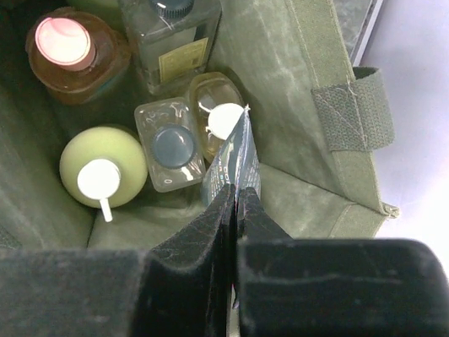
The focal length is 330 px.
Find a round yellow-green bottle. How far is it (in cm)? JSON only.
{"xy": [103, 166], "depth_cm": 25.7}
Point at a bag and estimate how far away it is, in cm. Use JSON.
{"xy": [280, 145], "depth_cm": 28.1}
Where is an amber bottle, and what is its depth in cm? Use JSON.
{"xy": [65, 47], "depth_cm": 20.5}
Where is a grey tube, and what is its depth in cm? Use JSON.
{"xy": [236, 157], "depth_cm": 14.5}
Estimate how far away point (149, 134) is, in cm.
26.9
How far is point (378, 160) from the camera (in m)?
0.44
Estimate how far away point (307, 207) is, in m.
0.21
